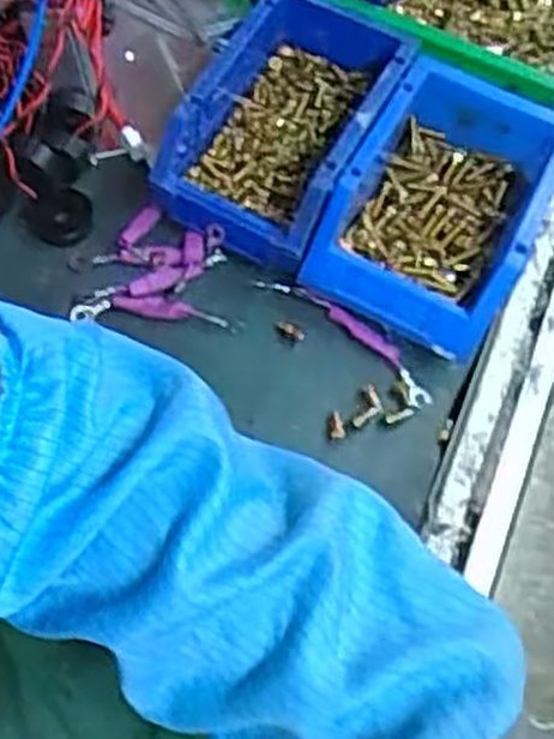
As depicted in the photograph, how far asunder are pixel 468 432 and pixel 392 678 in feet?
0.81

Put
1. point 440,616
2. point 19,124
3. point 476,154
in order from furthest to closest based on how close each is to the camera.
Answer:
point 476,154 → point 19,124 → point 440,616

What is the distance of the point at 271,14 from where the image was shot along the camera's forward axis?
0.58m

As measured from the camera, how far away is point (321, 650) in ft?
1.10

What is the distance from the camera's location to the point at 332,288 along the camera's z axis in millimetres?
538

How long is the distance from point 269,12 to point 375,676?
414 mm

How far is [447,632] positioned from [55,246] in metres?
0.33

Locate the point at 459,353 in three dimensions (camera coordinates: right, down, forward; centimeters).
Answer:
(10.1, -1.0, 53.0)

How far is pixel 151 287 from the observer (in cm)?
54.8

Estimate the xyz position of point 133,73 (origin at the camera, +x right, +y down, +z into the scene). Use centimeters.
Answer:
(-9.6, -19.8, 60.7)

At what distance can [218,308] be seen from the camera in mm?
543

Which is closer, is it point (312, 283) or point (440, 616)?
point (440, 616)

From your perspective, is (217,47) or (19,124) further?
(217,47)

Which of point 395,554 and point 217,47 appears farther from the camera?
point 217,47

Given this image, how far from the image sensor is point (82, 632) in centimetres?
35.3

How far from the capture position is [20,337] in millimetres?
339

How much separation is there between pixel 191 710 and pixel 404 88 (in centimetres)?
37.0

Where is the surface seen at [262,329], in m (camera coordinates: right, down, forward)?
(-0.009, -0.024, 0.544)

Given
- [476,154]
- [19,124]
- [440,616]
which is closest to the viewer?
[440,616]

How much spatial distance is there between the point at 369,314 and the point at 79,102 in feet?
0.72

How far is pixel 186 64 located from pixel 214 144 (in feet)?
0.25

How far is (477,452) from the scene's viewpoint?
55.1 cm

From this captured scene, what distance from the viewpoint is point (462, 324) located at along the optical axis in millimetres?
524
